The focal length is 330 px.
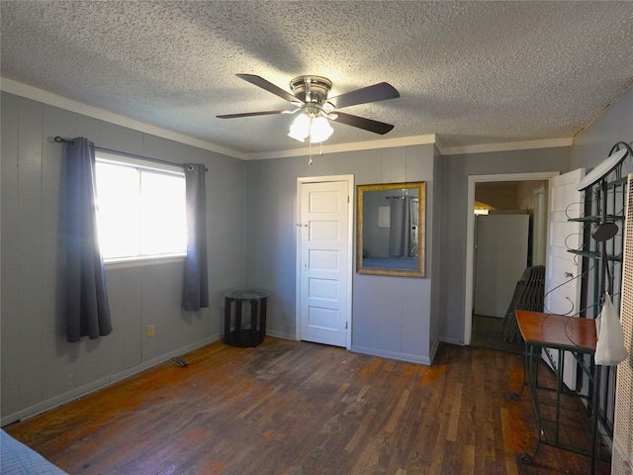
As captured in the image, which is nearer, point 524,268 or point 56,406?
point 56,406

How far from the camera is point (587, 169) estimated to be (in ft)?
9.43

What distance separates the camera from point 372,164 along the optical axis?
368cm

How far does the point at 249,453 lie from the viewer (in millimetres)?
2080

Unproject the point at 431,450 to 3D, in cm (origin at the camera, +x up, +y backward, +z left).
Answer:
(-138, -212, -74)

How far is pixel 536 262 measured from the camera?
5133mm

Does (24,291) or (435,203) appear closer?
(24,291)

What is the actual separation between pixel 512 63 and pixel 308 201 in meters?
2.54

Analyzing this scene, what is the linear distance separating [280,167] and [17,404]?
326 centimetres

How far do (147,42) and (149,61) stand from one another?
0.23 meters

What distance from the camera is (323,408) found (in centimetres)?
261

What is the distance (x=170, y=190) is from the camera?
3.53m

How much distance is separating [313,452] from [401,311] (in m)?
1.83

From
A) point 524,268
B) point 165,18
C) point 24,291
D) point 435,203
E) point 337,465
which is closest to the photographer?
point 165,18

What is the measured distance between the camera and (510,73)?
79.7 inches

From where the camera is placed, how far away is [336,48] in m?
1.75

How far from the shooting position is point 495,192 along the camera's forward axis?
6.56m

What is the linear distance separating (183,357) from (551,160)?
4490 mm

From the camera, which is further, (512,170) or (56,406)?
(512,170)

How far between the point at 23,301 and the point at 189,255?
143 cm

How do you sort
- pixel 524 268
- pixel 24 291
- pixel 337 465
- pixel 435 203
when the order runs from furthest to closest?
pixel 524 268 > pixel 435 203 > pixel 24 291 > pixel 337 465

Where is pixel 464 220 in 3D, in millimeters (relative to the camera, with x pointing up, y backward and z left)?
(207, -3922, -1766)

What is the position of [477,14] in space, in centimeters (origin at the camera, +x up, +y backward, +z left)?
(100, -146, -72)
